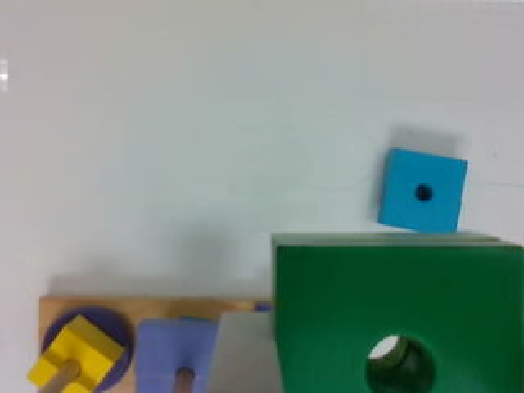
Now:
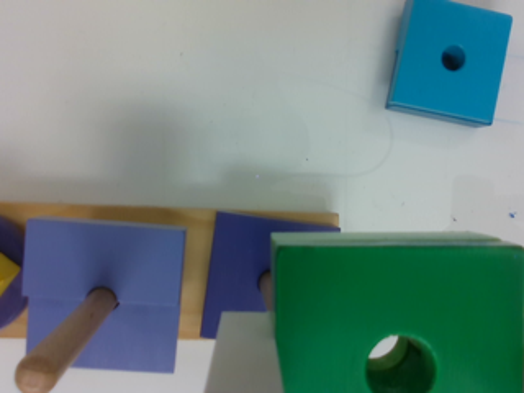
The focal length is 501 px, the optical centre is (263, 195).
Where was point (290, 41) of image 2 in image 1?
[307, 177]
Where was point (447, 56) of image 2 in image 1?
[420, 190]
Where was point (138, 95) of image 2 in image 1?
[199, 218]
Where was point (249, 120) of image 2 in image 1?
[278, 233]
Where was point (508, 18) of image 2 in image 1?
[464, 163]
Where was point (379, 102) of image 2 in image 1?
[372, 217]
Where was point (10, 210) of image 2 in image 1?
[113, 303]
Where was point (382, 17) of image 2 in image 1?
[373, 158]
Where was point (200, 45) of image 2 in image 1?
[243, 181]
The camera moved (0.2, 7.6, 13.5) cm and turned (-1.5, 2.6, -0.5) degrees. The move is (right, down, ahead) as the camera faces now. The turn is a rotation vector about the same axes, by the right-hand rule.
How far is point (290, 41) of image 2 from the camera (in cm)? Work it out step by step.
Same point in image 1: (307, 177)
Lens distortion: small
Without the rotation = (307, 177) rotated by (1.5, -2.6, 0.5) degrees = (284, 164)
Disparity in y = 164 − 41 = 123 px
Pixels from centre = 164 − 195 = -31 px
Depth = (focal length × move down − pixels from centre × move ahead) ÷ disparity = (501 × 7.6 − (-31) × 13.5) ÷ 123 = (3807.6 − (-418.5)) ÷ 123 = 4226.1 ÷ 123 = 34.4 cm
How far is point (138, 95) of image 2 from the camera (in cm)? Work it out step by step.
Same point in image 1: (199, 218)
Lens distortion: small
Without the rotation = (199, 218) rotated by (1.5, -2.6, 0.5) degrees = (176, 204)
Disparity in y = 204 − 95 = 109 px
Pixels from centre = 204 − 195 = 9 px
Depth = (focal length × move down − pixels from centre × move ahead) ÷ disparity = (501 × 7.6 − 9 × 13.5) ÷ 109 = (3807.6 − 121.5) ÷ 109 = 3686.1 ÷ 109 = 33.8 cm
